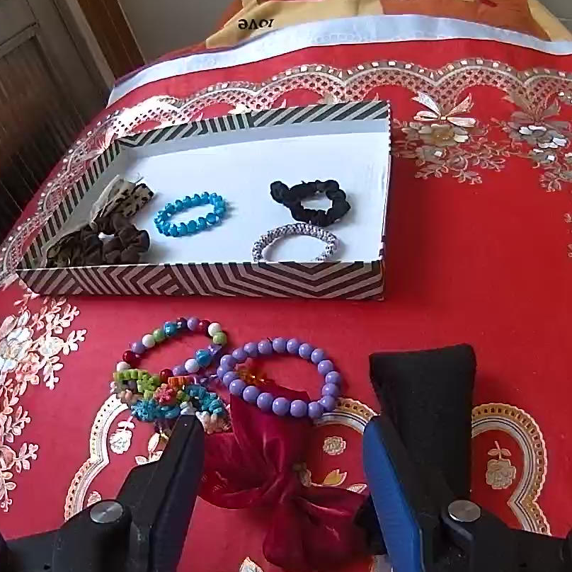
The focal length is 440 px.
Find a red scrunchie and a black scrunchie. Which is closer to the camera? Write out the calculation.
Red scrunchie: at (250, 462), depth ~ 21.3 cm
Black scrunchie: at (294, 197), depth ~ 34.1 cm
Compare the depths: 21.3 < 34.1
Closer to the camera: red scrunchie
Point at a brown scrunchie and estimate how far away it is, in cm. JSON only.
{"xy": [81, 248], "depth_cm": 38.0}
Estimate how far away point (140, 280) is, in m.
0.322
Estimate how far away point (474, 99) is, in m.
0.409
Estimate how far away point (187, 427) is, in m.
0.110
